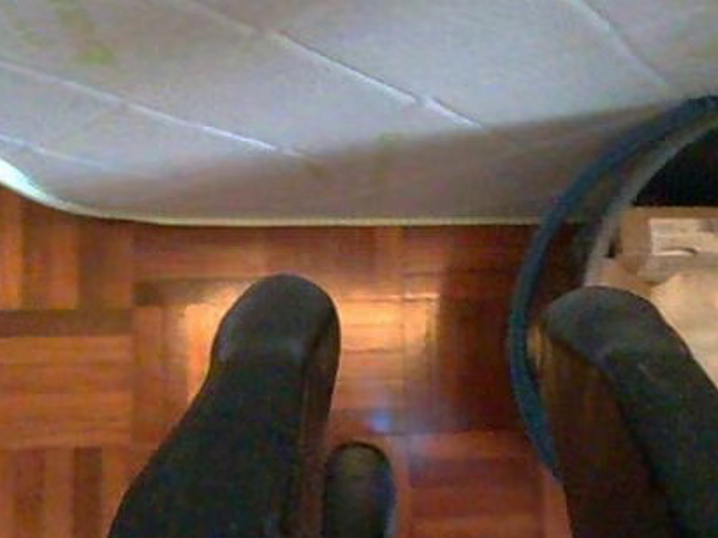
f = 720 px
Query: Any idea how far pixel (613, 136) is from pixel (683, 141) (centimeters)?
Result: 4.8 centimetres
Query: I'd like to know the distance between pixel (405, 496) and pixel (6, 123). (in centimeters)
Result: 43.5 centimetres
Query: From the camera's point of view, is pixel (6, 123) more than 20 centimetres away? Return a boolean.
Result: true
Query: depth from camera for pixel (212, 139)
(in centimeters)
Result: 38.2 centimetres
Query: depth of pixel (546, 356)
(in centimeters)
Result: 9.9 centimetres
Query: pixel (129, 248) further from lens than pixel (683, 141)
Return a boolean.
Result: true
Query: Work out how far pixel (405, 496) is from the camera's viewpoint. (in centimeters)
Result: 62.0 centimetres
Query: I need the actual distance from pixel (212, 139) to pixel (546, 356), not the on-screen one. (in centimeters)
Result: 31.3 centimetres
